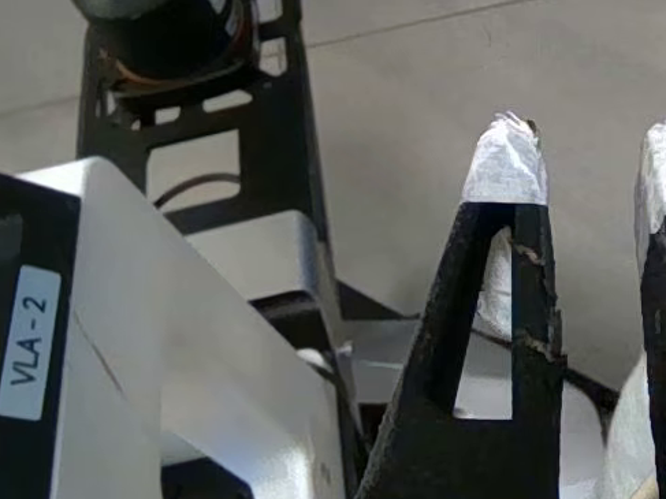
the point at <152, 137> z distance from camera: 24.3 inches
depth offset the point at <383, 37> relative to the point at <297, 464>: 32.9 inches
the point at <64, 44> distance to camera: 57.3 inches
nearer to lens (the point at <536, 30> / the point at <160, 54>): the point at <160, 54>
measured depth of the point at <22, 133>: 54.4 inches
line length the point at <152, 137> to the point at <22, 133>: 32.8 inches
